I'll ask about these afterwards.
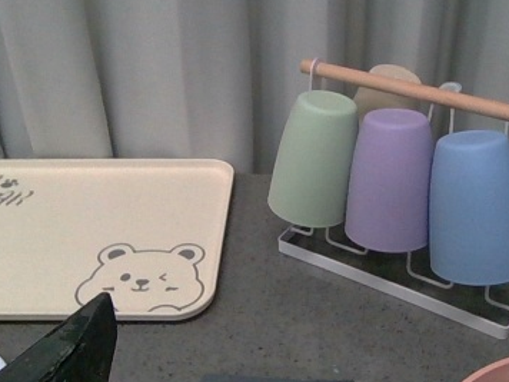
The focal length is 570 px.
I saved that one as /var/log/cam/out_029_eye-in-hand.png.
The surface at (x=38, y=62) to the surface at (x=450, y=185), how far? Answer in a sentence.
The straight-line distance between the surface at (x=38, y=62) and the surface at (x=450, y=185) is 18.7 in.
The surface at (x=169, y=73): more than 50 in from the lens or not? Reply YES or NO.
NO
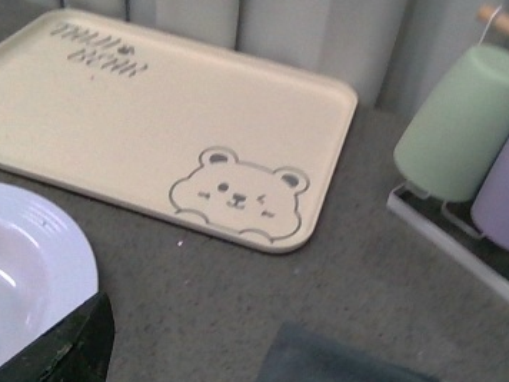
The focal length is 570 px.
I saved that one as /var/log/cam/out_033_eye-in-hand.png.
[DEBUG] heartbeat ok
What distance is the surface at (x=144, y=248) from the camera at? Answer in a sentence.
In camera coordinates, the surface at (x=144, y=248) has a depth of 17.8 in.
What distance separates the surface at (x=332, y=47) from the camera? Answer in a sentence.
The estimated depth of the surface at (x=332, y=47) from the camera is 24.3 in.
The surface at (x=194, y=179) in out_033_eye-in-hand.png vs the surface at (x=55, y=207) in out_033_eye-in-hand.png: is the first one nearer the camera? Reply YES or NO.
NO
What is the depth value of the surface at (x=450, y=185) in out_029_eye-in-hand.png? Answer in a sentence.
The z-distance from the camera to the surface at (x=450, y=185) in out_029_eye-in-hand.png is 16.7 in.
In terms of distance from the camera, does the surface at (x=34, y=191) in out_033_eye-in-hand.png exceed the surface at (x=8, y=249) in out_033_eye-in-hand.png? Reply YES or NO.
YES
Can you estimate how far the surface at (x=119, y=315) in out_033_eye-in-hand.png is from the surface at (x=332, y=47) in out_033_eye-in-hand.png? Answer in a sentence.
The distance of the surface at (x=332, y=47) in out_033_eye-in-hand.png from the surface at (x=119, y=315) in out_033_eye-in-hand.png is about 14.6 in.
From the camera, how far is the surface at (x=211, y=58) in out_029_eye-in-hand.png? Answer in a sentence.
The surface at (x=211, y=58) in out_029_eye-in-hand.png appears at a camera distance of 25.5 in.
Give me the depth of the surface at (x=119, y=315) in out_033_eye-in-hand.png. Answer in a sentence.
Seen from the camera, the surface at (x=119, y=315) in out_033_eye-in-hand.png lies at a depth of 16.0 in.
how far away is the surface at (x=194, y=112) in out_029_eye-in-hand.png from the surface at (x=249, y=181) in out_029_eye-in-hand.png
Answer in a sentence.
The surface at (x=194, y=112) in out_029_eye-in-hand.png lies at a distance from the surface at (x=249, y=181) in out_029_eye-in-hand.png of about 4.1 in.
